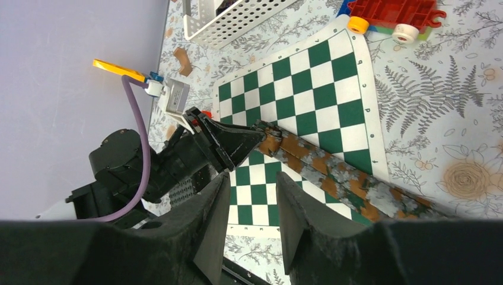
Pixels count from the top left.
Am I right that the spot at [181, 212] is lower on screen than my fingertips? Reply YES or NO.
YES.

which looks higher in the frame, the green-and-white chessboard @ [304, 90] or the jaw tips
The green-and-white chessboard @ [304, 90].

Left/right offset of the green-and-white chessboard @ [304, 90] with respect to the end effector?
Right by 8.6 cm.

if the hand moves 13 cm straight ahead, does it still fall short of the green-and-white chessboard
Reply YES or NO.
YES.

